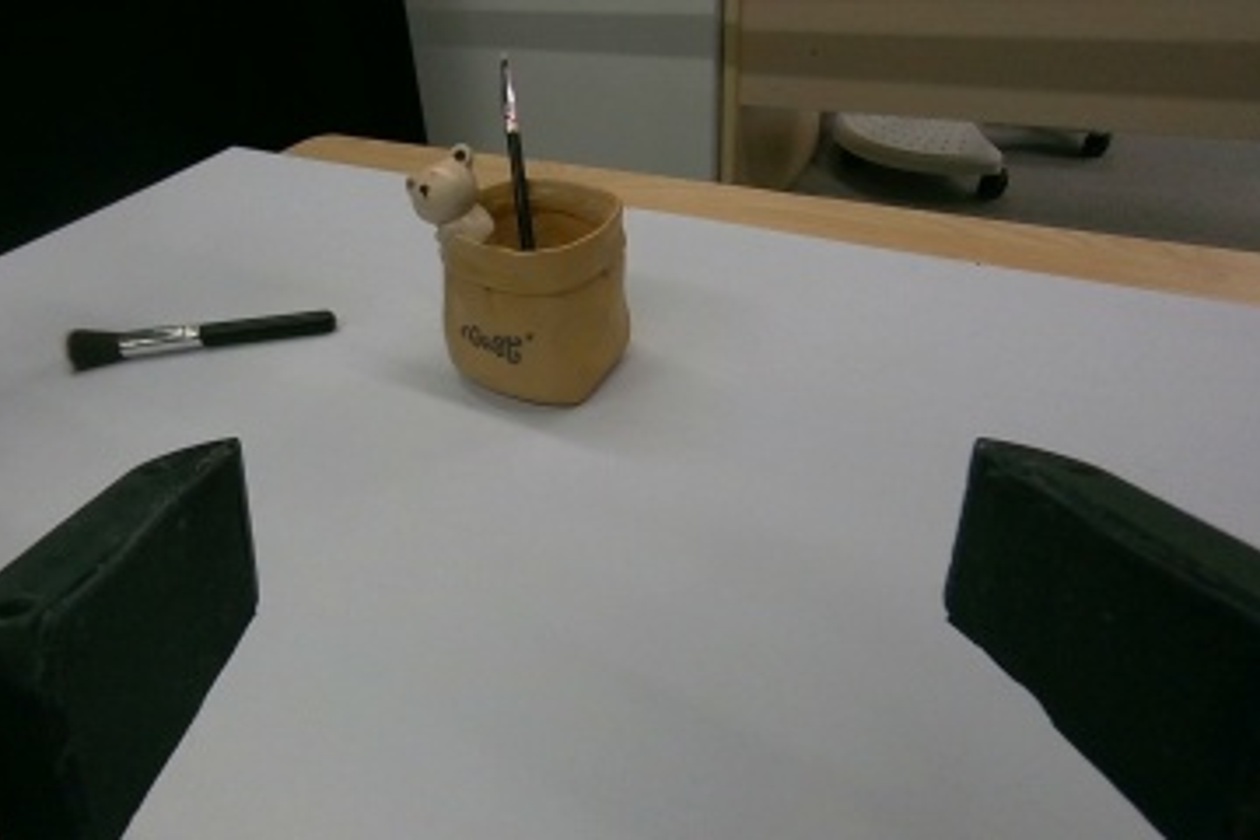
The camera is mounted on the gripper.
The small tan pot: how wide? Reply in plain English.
A grasp on the small tan pot requires a jaw opening of about 0.074 metres.
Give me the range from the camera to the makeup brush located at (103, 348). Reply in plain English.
The camera is separated from the makeup brush located at (103, 348) by 0.408 metres.
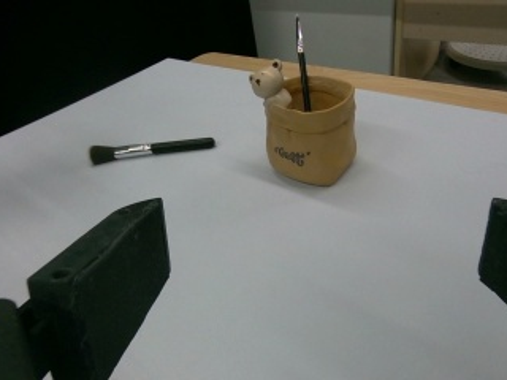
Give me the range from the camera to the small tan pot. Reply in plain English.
The camera is separated from the small tan pot by 0.285 metres.
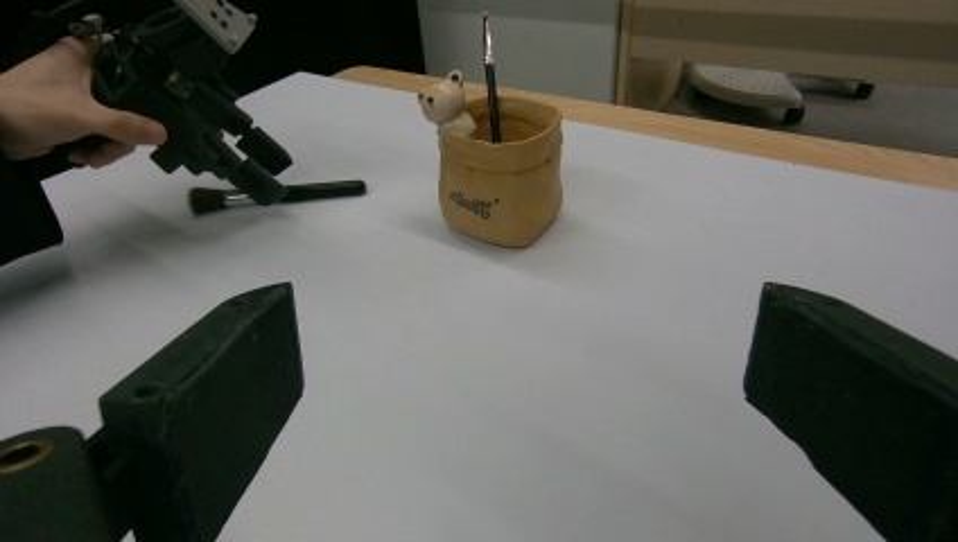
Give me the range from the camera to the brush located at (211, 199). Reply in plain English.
The camera is separated from the brush located at (211, 199) by 0.401 metres.
